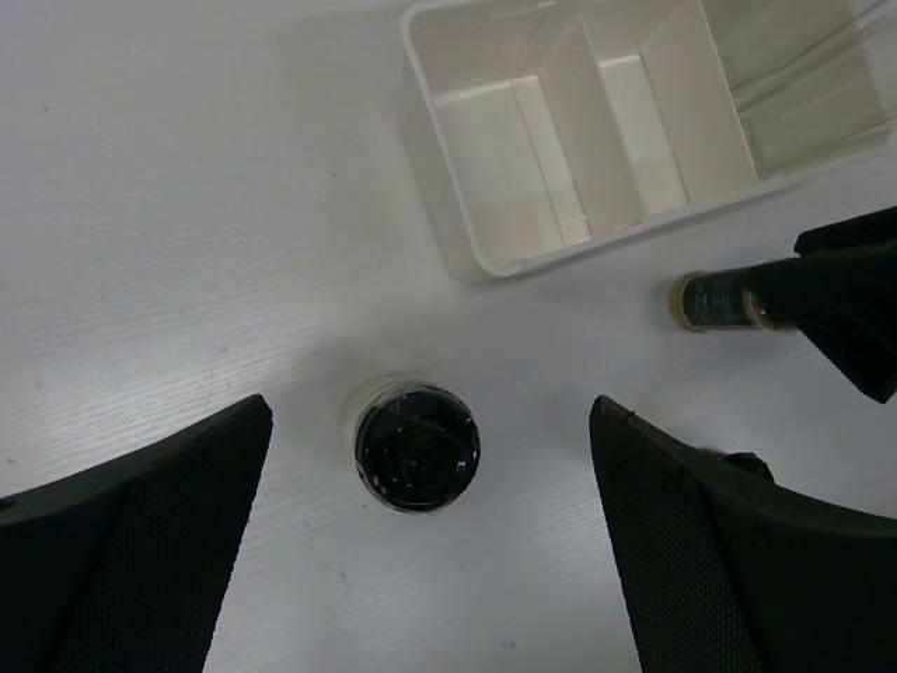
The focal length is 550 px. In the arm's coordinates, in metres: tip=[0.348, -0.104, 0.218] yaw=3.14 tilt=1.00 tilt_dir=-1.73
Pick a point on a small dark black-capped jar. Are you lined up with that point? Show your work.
Small dark black-capped jar: at (412, 438)
Going straight down, the gripper lands at: (382, 401)
Gap right in the image: about 0.013 m
Gap up in the image: about -0.016 m
Image right, in the arm's axes = (cos(yaw), sin(yaw)) = (cos(3.14), sin(3.14)) = (-1.000, 0.002)
Image up, in the arm's axes = (-sin(yaw), cos(yaw)) = (-0.002, -1.000)
Move = gap right * image right + gap up * image up = 0.013 * (-1.000, 0.002) + (-0.016) * (-0.002, -1.000) = (-0.013, 0.016) m
New position = tip + move = (0.348, -0.104) + (-0.013, 0.016) = (0.335, -0.088) m
Distance to move = sqrt((-0.013)^2 + 0.016^2) = 0.021 m
Lined up (within 0.02 m)? 0.021 >= 0.02, so no
